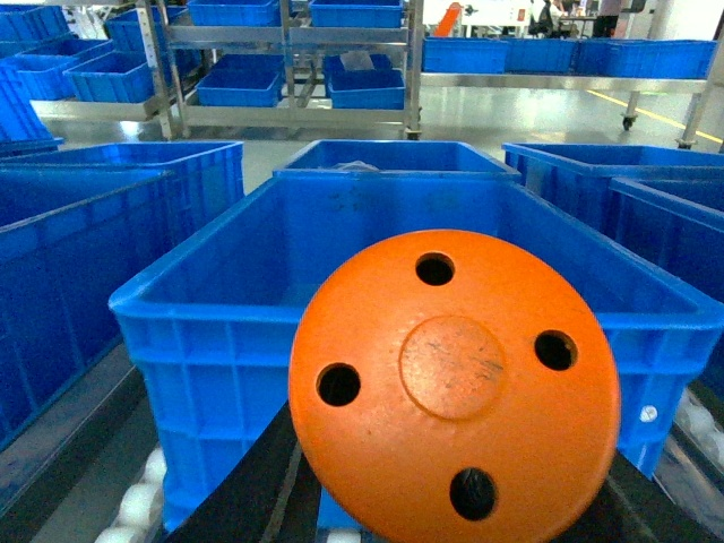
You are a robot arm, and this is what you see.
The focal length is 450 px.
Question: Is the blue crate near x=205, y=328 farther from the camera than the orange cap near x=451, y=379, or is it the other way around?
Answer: The blue crate.

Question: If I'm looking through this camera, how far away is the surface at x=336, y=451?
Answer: 6.4cm.

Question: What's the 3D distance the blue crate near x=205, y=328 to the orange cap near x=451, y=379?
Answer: 18.9cm.

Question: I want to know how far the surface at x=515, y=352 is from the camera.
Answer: 6.4cm.

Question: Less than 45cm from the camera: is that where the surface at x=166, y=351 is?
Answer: Yes.

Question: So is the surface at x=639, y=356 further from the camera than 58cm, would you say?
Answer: No.

